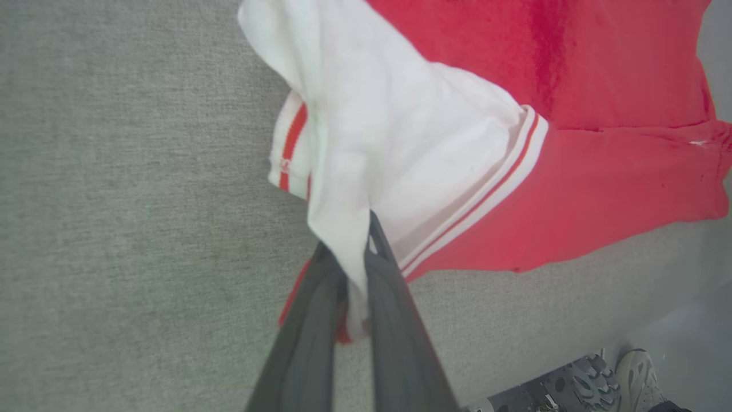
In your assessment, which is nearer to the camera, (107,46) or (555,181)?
(107,46)

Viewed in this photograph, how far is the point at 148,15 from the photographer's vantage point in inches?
5.05

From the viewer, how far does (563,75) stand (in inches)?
7.81

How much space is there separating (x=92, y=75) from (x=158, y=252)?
0.084 m

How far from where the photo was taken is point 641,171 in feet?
0.694

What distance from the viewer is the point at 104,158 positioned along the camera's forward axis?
11.9cm

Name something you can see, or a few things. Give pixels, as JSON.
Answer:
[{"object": "shoe", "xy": [638, 372]}]

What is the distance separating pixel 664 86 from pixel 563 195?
170 mm

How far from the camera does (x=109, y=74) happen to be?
122mm

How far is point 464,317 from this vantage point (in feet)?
0.570

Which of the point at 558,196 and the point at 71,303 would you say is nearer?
the point at 71,303

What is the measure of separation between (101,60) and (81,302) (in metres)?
0.107

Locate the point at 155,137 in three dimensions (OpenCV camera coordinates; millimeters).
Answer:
(-94, -26, 125)

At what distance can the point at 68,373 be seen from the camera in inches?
4.42

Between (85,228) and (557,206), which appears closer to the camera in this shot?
(85,228)

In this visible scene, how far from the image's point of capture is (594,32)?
0.698 feet

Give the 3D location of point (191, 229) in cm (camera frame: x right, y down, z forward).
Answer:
(-7.9, 1.6, 12.7)

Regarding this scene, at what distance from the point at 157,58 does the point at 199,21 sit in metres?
0.027
